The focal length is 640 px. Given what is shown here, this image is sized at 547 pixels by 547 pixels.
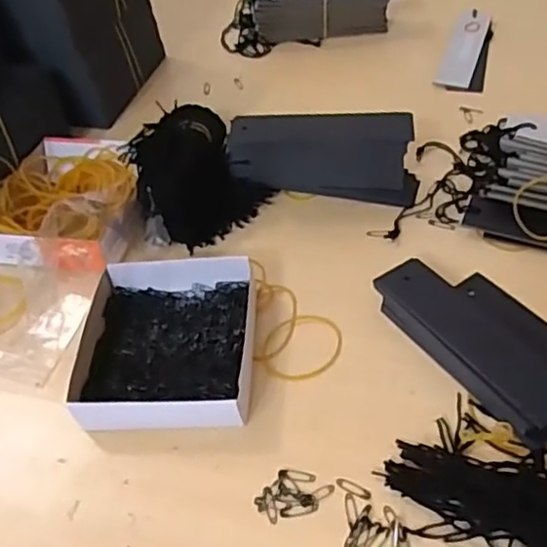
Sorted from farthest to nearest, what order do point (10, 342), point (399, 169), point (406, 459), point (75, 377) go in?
point (399, 169), point (10, 342), point (75, 377), point (406, 459)

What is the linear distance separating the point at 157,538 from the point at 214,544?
0.097ft

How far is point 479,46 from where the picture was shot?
1.914 feet

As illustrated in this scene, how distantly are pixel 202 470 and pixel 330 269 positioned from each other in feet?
0.52

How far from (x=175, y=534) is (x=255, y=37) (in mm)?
483

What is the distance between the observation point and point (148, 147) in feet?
1.48

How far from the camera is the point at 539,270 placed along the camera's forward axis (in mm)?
404

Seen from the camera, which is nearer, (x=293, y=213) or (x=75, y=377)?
(x=75, y=377)

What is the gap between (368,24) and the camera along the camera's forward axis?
2.059 ft

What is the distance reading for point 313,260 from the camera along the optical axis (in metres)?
0.44

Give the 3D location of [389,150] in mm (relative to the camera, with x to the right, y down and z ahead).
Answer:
(83, -88, 457)

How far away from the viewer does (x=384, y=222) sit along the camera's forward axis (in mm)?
453

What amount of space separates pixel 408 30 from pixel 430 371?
15.74 inches

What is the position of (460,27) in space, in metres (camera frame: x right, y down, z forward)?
(0.179, -0.234, 0.606)

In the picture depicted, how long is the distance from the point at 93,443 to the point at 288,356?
0.396 feet

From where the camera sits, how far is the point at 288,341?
0.39 meters

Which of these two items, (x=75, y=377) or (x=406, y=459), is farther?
(x=75, y=377)

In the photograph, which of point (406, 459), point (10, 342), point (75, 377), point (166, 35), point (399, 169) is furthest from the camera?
point (166, 35)

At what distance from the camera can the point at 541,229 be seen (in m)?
0.41

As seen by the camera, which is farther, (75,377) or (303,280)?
(303,280)

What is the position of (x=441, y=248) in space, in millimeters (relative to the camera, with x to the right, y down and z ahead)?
(114, -17, 430)

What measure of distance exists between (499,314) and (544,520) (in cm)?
12.1

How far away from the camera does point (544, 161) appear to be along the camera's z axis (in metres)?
0.44
